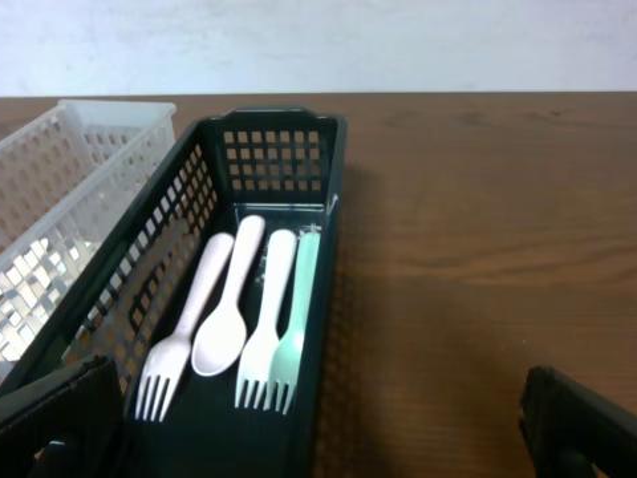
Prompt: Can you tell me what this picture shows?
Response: A dark basket holding three forks and a spoon sits on a brown wooden table beside an off-white see-through basket, with black gripper fingers at the lower edges of the view.

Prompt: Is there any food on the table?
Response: No, there isn't any food on the table.

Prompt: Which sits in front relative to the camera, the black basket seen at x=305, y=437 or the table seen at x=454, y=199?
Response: the black basket

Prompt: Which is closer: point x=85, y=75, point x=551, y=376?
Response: point x=551, y=376

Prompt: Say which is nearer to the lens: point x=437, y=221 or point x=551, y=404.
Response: point x=551, y=404

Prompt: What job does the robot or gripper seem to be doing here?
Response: It seems to be sorting or picking up utensils, using the baskets as containers.

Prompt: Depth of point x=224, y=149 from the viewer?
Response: 368 mm

